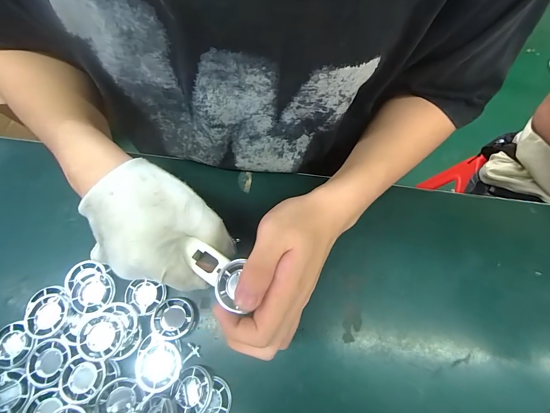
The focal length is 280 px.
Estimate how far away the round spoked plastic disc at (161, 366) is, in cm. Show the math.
Edges: (159, 340), (158, 392)
Real size ≈ 4.7 cm
Apparent size = √((159 - 158)² + (392 - 340)²) = 52 px
Depth = focal length · real size / apparent size = 280 · 4.7 / 52 = 25.3 cm
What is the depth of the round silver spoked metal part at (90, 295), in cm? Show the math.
Edges: (70, 292), (115, 292)
Real size ≈ 4.3 cm
Apparent size = 115 - 70 = 45 px
Depth = focal length · real size / apparent size = 280 · 4.3 / 45 = 26.8 cm
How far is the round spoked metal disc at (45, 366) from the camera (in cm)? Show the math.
Edges: (59, 339), (33, 385)
Real size ≈ 4.8 cm
Apparent size = √((59 - 33)² + (385 - 339)²) = 53 px
Depth = focal length · real size / apparent size = 280 · 4.8 / 53 = 25.4 cm
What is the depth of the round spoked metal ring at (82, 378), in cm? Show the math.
Edges: (58, 381), (104, 381)
Real size ≈ 4.0 cm
Apparent size = 104 - 58 = 46 px
Depth = focal length · real size / apparent size = 280 · 4.0 / 46 = 24.3 cm
